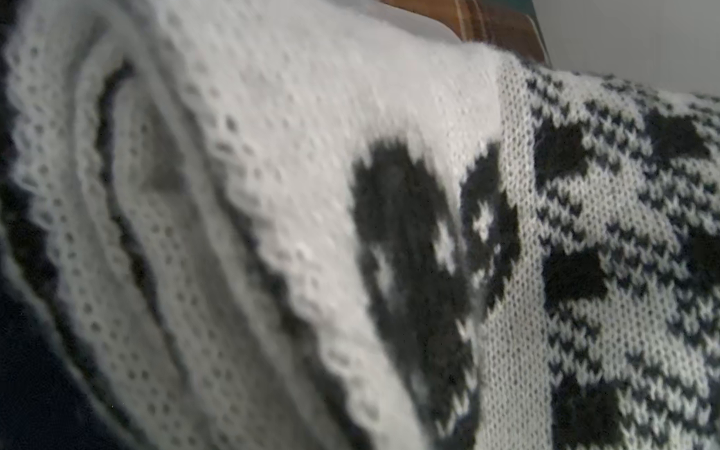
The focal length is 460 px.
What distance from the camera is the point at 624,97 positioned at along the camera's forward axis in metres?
0.198

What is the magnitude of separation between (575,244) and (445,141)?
0.221 ft

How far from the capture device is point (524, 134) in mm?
177

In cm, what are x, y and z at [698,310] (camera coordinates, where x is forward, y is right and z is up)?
(16.9, 12.4, -2.9)

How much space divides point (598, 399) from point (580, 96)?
0.110 m

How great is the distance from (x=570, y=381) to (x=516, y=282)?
1.52 inches

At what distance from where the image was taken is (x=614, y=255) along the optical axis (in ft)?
0.564

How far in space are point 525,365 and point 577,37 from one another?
1.980ft

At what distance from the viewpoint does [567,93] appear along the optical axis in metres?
0.189

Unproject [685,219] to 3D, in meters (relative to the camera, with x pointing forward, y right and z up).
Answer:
(0.170, 0.118, 0.002)

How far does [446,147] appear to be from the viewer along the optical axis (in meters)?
0.147

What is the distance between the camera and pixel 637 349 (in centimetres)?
16.9

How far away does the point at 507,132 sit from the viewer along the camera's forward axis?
17.5 cm

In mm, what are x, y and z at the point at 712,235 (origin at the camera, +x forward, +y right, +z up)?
(170, 128, -4)

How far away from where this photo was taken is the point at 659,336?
0.557 feet

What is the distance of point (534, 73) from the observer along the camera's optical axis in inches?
7.37

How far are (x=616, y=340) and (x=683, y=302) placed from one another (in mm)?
28
